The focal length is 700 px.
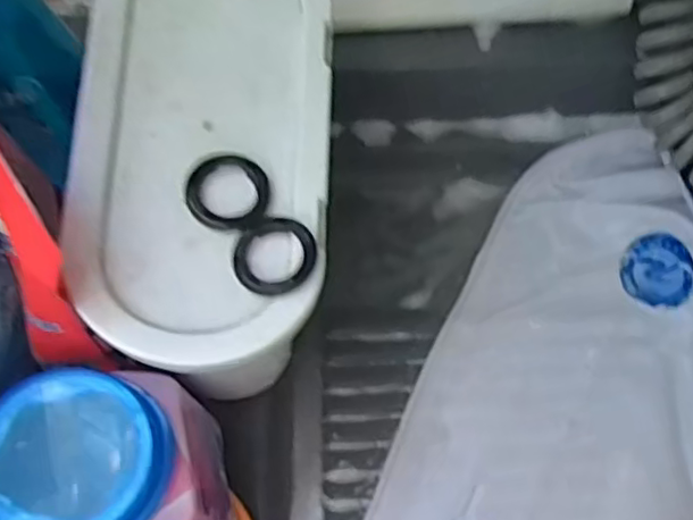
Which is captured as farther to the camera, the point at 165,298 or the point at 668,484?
the point at 668,484

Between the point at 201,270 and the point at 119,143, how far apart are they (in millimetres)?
66

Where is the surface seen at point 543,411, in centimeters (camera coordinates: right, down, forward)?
(12.4, 9.5, 42.3)

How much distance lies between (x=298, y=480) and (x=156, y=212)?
196 millimetres

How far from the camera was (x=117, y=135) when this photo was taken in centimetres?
31.4

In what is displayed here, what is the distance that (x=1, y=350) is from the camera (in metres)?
0.382

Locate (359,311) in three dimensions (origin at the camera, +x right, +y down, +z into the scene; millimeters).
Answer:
(9, 35, 466)

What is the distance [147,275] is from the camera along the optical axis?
0.958 feet

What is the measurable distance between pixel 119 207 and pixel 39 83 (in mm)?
88

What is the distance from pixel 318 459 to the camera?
1.396 ft

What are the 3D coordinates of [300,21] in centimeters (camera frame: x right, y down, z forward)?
(-2.0, -10.8, 34.2)

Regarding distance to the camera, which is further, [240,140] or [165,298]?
[240,140]

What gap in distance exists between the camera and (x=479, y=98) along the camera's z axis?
47.3 cm

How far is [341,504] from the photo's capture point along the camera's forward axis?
1.352ft

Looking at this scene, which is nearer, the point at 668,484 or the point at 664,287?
the point at 668,484

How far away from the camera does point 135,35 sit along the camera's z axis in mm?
336

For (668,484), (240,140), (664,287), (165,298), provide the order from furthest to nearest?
(664,287) > (668,484) > (240,140) > (165,298)

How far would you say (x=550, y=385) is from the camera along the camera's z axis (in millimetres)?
428

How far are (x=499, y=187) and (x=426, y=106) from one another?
7.6cm

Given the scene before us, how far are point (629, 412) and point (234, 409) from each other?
0.242 metres

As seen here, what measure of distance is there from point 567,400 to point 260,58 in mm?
264

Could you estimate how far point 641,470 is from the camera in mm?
400

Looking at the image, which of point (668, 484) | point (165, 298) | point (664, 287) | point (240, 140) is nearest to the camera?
point (165, 298)
